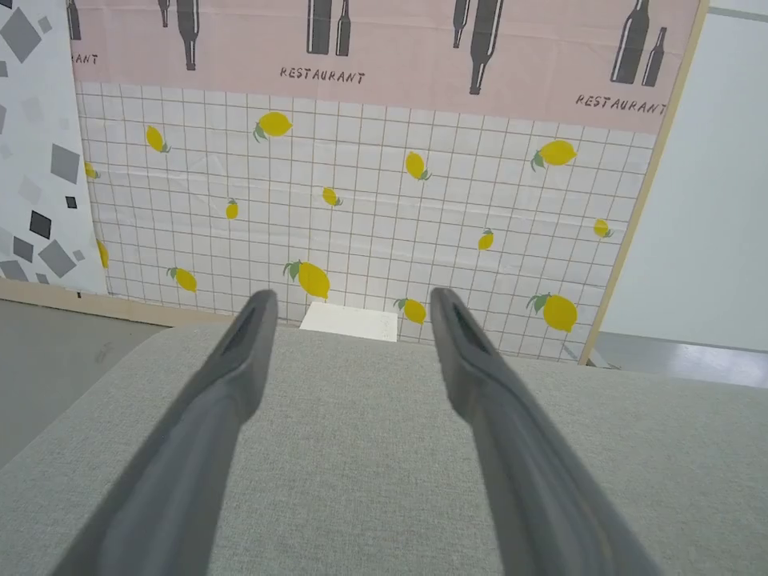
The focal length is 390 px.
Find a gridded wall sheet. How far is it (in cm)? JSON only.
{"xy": [241, 210], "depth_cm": 94.1}
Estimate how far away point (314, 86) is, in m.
0.810
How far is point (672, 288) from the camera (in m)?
1.040
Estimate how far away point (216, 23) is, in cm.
78.7
